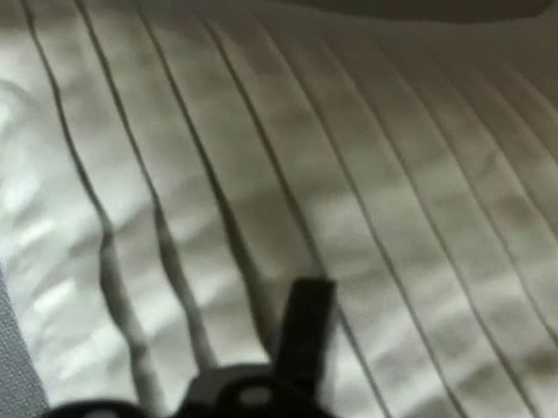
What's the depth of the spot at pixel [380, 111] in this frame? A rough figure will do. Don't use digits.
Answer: eight inches
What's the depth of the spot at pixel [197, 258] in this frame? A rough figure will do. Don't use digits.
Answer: seven inches
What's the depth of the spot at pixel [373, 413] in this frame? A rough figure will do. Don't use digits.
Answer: six inches
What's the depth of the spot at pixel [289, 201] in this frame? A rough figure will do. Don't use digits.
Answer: seven inches
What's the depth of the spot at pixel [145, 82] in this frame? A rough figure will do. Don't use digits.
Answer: seven inches
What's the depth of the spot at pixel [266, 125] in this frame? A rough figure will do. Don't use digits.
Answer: seven inches
